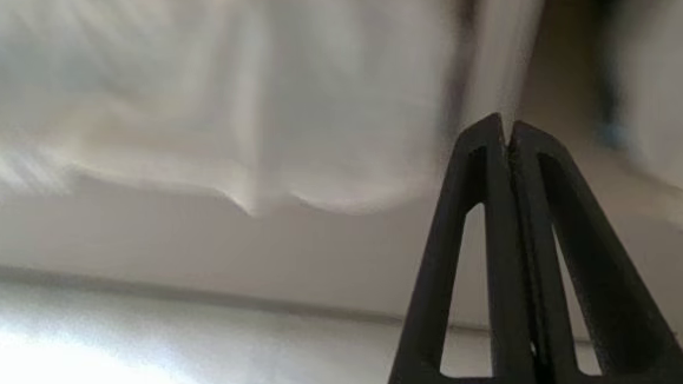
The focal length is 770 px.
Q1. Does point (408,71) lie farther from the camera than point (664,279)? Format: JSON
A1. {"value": false}

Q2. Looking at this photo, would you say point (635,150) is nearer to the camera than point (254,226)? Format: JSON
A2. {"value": true}

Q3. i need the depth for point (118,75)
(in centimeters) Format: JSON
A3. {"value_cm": 84.9}

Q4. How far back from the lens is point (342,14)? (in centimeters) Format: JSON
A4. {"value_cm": 75.9}

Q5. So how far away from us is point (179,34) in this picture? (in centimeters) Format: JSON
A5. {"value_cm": 78.9}

